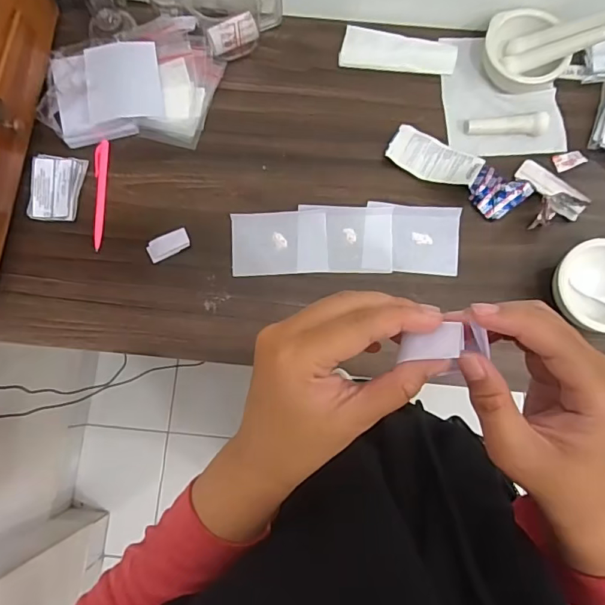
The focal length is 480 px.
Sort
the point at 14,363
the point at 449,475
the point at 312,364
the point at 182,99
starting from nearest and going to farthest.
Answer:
the point at 312,364, the point at 449,475, the point at 182,99, the point at 14,363

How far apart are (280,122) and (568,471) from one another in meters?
0.503

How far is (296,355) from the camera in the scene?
20.3cm

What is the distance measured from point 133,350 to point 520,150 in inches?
20.37

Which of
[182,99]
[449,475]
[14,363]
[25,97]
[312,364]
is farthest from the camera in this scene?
[14,363]

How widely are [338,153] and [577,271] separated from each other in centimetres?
30.3

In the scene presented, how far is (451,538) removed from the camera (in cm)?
24.4

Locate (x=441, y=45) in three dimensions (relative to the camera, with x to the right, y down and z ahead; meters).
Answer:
(0.172, -0.318, 0.590)

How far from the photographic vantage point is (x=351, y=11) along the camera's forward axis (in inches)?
23.22

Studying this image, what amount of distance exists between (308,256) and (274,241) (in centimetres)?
4.3

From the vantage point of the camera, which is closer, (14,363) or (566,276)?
(566,276)

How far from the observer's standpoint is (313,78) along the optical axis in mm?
602

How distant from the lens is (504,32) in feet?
1.868

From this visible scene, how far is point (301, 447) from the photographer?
0.715 ft

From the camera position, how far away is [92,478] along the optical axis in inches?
49.40

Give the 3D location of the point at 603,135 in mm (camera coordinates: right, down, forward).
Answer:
(358, -199, 568)

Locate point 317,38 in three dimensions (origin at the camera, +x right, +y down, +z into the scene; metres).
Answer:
(0.020, -0.340, 0.614)

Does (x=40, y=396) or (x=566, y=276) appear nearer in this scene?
(x=566, y=276)

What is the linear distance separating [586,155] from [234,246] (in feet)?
1.428

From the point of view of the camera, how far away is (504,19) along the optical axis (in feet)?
1.849

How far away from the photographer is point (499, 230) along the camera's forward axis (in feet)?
1.829

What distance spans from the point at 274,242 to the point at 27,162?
11.81 inches

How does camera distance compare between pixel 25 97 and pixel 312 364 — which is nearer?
pixel 312 364
